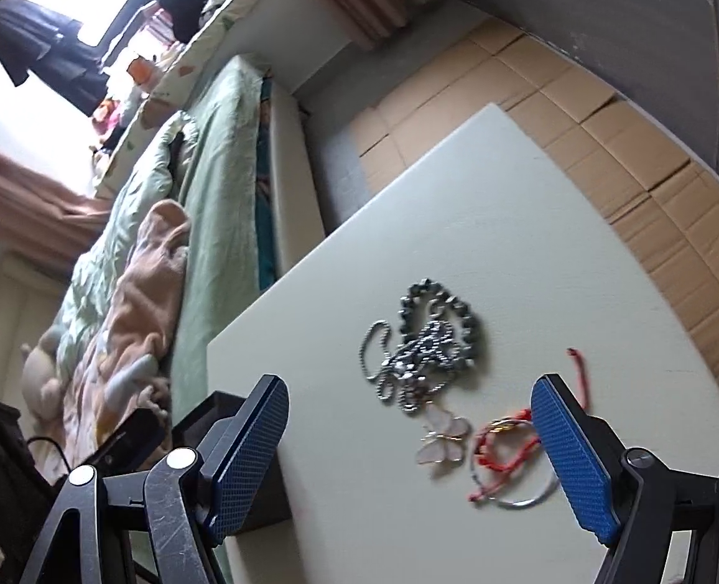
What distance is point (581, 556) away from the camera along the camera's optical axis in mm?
140

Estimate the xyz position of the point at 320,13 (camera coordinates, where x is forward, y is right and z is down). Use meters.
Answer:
(1.358, -0.215, -1.215)

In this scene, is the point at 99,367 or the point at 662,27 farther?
the point at 99,367

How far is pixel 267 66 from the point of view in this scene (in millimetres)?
1479

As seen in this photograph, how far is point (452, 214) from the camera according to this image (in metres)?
0.283

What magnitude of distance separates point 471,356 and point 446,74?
116.9 centimetres

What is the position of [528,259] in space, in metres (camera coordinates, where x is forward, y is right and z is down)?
(0.226, 0.107, -0.021)

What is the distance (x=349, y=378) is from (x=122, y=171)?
2.030 m

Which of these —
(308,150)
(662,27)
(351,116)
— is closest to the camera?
(662,27)

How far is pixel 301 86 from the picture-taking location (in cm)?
163.0

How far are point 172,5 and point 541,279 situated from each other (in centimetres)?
211.8

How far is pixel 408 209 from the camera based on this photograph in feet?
1.045

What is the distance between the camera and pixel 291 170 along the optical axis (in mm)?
1075

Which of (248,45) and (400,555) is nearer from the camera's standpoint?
(400,555)

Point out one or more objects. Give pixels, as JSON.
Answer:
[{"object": "red cord bracelet", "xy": [505, 453]}]

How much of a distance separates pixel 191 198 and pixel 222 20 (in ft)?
3.513

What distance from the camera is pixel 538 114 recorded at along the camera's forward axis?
79.2 centimetres

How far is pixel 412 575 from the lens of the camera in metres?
0.200
